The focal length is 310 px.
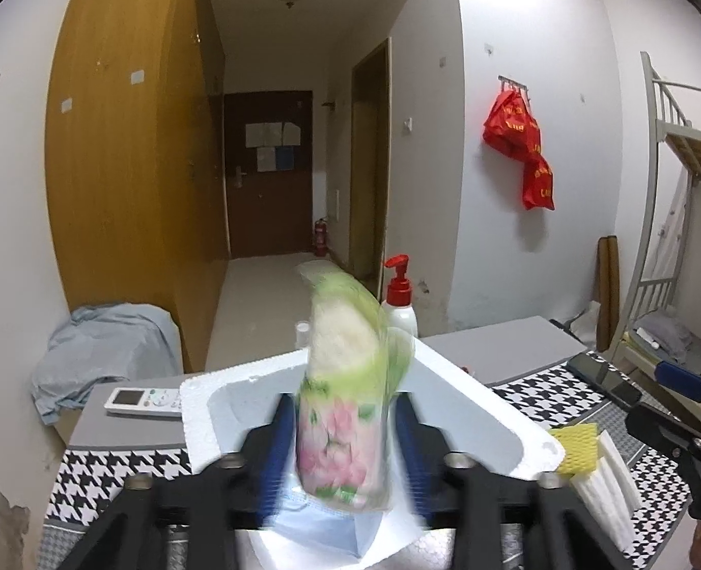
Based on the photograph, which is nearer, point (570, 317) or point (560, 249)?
point (560, 249)

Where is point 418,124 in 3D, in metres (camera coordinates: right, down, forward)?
(0.377, -0.910, 1.570)

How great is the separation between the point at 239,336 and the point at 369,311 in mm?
2074

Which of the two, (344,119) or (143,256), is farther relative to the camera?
(344,119)

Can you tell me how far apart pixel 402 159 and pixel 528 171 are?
0.762 metres

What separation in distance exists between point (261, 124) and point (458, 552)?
153.55 inches

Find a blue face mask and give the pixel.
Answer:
[326,531]

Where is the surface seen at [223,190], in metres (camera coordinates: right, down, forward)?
(-1.461, -1.127, 3.334)

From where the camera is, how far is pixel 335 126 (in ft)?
10.005

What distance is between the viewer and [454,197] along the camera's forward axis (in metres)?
1.363

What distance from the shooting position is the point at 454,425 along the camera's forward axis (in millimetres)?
184

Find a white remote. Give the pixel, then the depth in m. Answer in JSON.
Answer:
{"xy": [143, 401], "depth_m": 0.342}

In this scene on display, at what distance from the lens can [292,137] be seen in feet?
11.174

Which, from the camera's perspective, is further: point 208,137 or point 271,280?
point 271,280

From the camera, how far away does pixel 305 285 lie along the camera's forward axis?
2905 mm

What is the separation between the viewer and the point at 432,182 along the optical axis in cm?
151.9

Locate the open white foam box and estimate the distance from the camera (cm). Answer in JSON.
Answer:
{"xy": [469, 388], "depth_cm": 18.2}

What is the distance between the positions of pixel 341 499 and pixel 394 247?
2.010 metres

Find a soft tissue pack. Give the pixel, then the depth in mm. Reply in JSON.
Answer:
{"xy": [349, 399], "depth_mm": 94}

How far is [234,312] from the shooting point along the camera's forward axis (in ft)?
7.663

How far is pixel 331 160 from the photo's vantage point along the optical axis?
11.071 ft

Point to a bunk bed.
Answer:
(688, 169)
